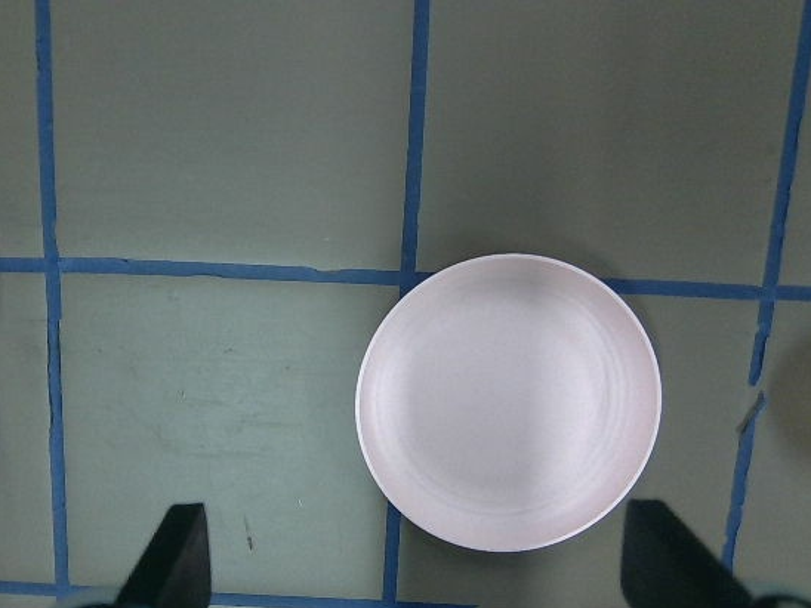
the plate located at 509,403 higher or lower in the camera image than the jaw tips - higher
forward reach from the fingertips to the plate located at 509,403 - 307 mm
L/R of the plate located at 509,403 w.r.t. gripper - right
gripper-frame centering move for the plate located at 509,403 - 80 mm right, then 60 mm down
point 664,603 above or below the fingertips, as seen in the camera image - below
